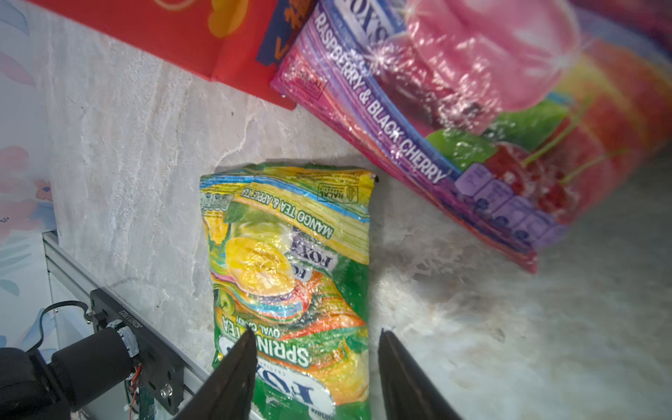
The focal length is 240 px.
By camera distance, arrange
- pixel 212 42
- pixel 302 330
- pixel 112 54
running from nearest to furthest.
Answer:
1. pixel 212 42
2. pixel 302 330
3. pixel 112 54

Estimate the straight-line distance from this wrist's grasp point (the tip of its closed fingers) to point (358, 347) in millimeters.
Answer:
44

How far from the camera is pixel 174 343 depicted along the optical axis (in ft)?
0.847

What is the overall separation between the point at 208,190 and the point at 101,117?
0.671 feet

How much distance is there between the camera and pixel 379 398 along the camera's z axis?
0.146 m

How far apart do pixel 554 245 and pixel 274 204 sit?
0.126m

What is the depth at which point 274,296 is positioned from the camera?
5.36 inches

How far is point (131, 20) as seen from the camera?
0.209 feet

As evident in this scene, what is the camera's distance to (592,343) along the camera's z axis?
0.095 m

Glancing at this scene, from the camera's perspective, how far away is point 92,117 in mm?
270

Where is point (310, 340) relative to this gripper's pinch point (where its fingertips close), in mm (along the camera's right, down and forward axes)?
(-3, 17, 36)

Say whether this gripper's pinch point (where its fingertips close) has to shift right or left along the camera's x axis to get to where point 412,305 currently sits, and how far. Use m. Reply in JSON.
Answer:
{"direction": "right", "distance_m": 0.052}

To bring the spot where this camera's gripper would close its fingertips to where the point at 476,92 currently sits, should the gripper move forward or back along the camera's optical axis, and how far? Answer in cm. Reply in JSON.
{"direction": "back", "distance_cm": 1.7}

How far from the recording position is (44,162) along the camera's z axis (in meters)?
0.411

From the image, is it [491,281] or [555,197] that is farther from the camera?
[491,281]

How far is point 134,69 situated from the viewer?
8.54 inches

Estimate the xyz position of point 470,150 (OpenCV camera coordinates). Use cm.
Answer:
(5.5, -2.0, 8.4)

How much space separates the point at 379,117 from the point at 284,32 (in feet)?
0.177

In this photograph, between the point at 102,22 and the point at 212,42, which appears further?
the point at 212,42

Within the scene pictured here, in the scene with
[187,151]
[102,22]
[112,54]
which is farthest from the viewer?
[112,54]

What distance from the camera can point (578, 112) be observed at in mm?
69

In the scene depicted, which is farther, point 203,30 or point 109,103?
point 109,103

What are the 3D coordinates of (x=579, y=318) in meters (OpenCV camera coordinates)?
(0.106, 0.041, 0.095)

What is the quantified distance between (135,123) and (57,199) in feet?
0.910

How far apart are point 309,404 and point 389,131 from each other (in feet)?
0.505

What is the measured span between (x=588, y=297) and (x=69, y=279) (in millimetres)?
610

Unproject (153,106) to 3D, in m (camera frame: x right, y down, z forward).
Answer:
(-0.147, -0.087, 0.211)
